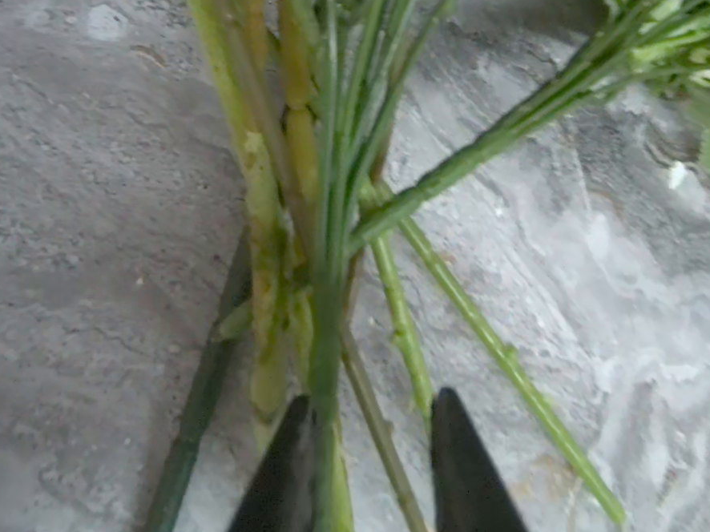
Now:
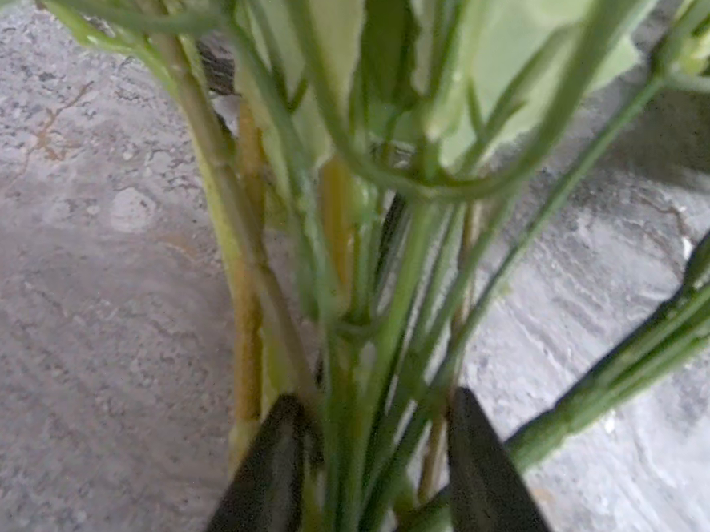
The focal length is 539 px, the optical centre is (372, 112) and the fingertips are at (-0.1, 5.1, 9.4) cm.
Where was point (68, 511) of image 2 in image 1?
[62, 255]
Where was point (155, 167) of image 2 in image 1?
out of view
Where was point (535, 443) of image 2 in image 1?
[456, 168]
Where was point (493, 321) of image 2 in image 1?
[411, 131]
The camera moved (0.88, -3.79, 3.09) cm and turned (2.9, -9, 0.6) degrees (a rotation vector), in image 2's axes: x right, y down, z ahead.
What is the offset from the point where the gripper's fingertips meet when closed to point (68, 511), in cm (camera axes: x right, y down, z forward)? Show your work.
In image 1: (62, 255)
Lens distortion: small
Without the rotation = (62, 255) rotated by (-2.9, 9, -0.6) degrees = (164, 276)
Shift in y = 276 - 511 = -235 px
Pixels from centre = 276 - 112 = 164 px
Depth = (focal length · move down - pixels from centre · move ahead) / shift = (539 · (-3.79) - 164 · 3.09) / (-235) = (-2042.81 - 506.76) / (-235) = -2549.57 / (-235) = 10.8 cm
Right of the camera ≈ -6.1 cm
Down from the camera ≈ 7.4 cm
Offset = (right, down, depth) - fingertips = (-6.1, 7.4, 10.8) - (-0.1, 5.1, 9.4) = (-6.0, 2.3, 1.4) cm
If I closed now, would that point be between the fingertips? no
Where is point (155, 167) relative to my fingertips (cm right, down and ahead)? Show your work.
In image 1: out of view, so can't triangulate
Estimated depth ≈ 13.8 cm
Right of the camera = (x - centre x) · depth / focal length = (155 - 372) · 13.8 / 539 = -5.6 cm
Down from the camera = (y - centre y) · depth / focal length = (167 - 112) · 13.8 / 539 = 1.4 cm
Offset = (right, down, depth) - fingertips = (-5.6, 1.4, 13.8) - (-0.1, 5.1, 9.4) = (-5.5, -3.7, 4.4) cm
If I closed now, would that point be between the fingertips? no
